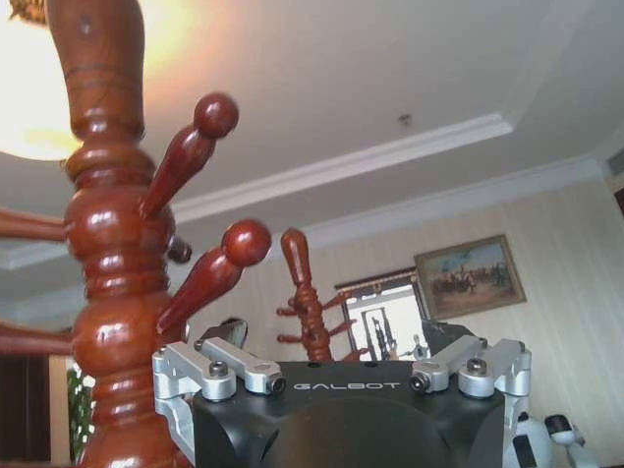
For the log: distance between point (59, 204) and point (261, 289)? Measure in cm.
181.4 centimetres

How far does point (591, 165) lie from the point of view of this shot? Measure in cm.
338.5 centimetres

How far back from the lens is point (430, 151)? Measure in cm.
269.1 centimetres

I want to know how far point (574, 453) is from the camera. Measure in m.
1.864 metres

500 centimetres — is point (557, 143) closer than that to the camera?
Yes

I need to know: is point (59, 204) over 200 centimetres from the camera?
Yes

